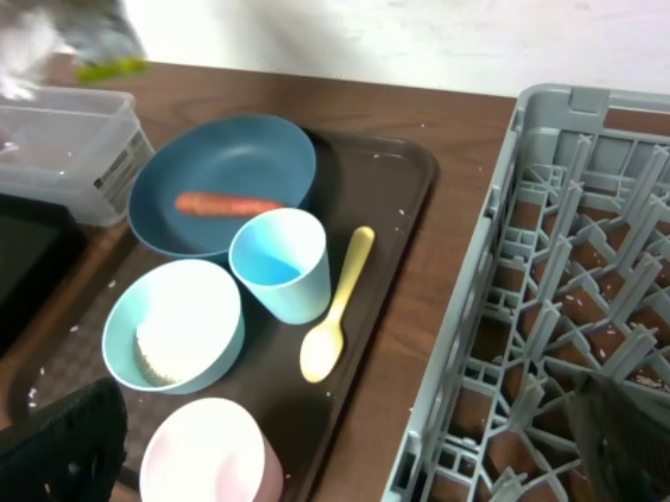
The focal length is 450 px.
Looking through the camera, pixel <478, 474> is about 300 mm away.
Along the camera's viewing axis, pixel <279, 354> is 391 mm out.
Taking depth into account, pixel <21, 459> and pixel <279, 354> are 329 mm apart.
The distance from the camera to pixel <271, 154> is 525 mm.
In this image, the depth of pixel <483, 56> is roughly 512 mm.
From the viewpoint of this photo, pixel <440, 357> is 266 mm away.
